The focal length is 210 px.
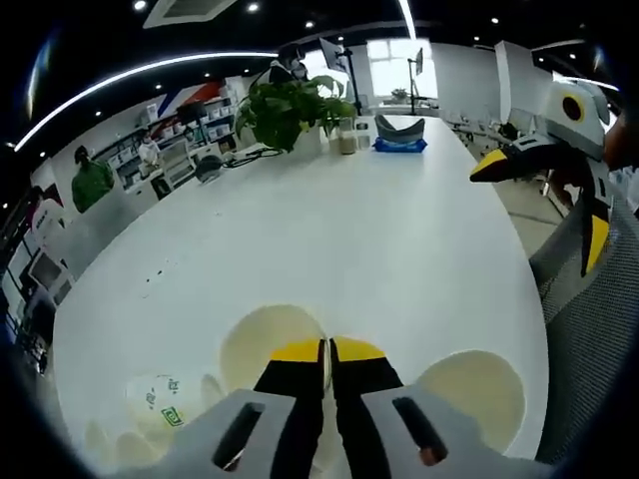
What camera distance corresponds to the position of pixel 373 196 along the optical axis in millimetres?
399

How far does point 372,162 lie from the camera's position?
0.56 metres

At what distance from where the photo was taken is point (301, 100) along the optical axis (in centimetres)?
52.6

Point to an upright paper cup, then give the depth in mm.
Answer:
(268, 337), 123 mm

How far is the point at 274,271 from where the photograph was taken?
0.916 ft

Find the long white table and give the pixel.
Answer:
(379, 239)

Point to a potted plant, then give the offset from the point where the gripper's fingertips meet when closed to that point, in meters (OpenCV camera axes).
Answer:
(292, 110), offset (-0.090, -0.424, 0.402)

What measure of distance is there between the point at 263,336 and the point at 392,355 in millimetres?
119

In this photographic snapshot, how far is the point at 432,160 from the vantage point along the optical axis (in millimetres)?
524

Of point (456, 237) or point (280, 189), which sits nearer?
point (456, 237)

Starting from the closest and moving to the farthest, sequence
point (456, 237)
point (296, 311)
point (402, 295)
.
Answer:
point (296, 311)
point (402, 295)
point (456, 237)

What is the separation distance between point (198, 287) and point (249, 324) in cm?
20.9

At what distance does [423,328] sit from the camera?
0.583 ft

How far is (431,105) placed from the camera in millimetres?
2462

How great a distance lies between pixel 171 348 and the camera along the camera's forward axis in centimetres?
19.1

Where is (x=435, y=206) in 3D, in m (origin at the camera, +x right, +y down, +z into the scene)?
(0.201, -0.060, 0.339)

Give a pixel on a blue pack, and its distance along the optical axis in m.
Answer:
[399,145], 0.594 m

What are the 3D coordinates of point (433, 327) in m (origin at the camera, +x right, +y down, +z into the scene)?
(0.108, 0.088, 0.175)

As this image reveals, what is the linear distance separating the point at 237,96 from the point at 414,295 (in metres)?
6.88

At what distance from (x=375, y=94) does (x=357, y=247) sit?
226.18 inches

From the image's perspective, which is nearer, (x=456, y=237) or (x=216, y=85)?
(x=456, y=237)
